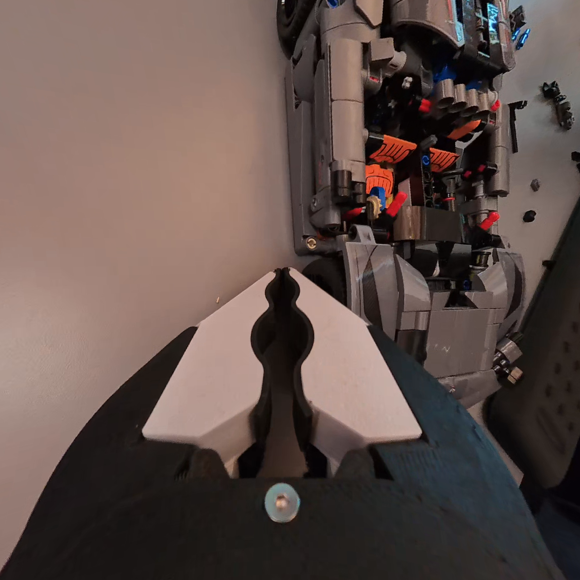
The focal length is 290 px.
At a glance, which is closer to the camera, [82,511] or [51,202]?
[82,511]

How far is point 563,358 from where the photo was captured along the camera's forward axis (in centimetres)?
23.4

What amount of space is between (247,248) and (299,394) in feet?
0.31

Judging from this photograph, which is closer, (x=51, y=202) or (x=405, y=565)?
(x=405, y=565)

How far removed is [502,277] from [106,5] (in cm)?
22.4

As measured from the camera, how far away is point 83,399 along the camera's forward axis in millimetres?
112

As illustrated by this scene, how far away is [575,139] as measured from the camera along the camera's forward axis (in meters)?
0.32

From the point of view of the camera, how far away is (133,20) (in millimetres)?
135

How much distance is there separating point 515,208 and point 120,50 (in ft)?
0.99

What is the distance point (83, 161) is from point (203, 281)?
6.8 centimetres

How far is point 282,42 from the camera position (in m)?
0.17

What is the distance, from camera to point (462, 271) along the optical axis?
0.479 feet

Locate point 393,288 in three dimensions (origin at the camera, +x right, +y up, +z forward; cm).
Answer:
(4.3, 0.0, 12.0)

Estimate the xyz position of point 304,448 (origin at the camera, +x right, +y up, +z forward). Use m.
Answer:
(0.008, -0.080, 0.142)

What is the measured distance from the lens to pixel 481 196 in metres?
0.16

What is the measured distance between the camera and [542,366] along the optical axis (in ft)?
0.73

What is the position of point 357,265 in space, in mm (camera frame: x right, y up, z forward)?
(27, 10, 117)

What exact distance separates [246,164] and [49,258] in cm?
9.8

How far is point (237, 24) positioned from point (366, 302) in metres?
0.16

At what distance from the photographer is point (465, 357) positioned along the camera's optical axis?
136 mm

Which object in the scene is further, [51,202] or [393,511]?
[51,202]
